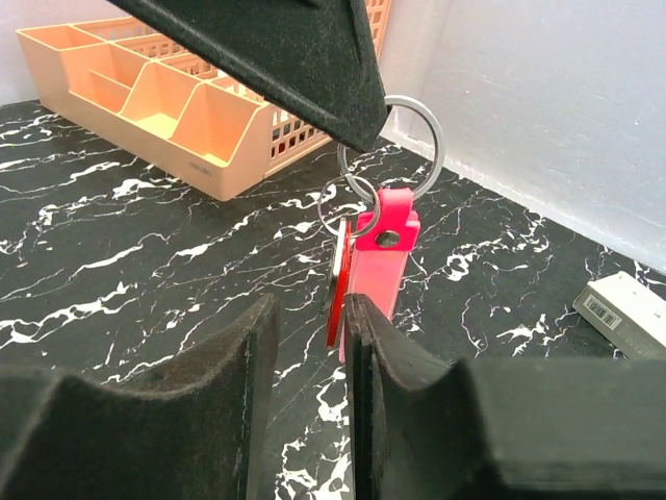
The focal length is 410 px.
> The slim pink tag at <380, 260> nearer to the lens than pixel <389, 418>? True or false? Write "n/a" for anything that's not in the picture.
false
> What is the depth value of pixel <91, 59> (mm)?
approximately 483 mm
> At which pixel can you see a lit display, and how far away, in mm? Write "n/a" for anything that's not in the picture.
n/a
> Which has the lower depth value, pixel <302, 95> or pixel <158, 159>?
pixel <302, 95>
